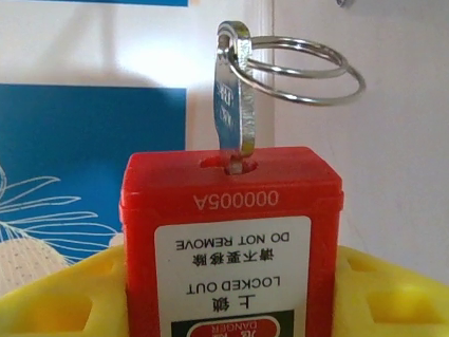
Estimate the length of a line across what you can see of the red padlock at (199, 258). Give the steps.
Real span ~ 3.7 cm
Opposite edges: (126, 258), (335, 258)
Apparent span = 335 - 126 = 209 px
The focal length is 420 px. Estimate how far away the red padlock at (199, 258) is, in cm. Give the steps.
Distance from the camera = focal length * real span / apparent span = 420 * 3.7 / 209 = 7.4 cm
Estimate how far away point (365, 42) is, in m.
0.314
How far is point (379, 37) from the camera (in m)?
0.291
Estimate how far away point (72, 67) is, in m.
0.606
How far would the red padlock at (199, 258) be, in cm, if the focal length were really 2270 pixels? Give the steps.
Distance from the camera = focal length * real span / apparent span = 2270 * 3.7 / 209 = 40.2 cm
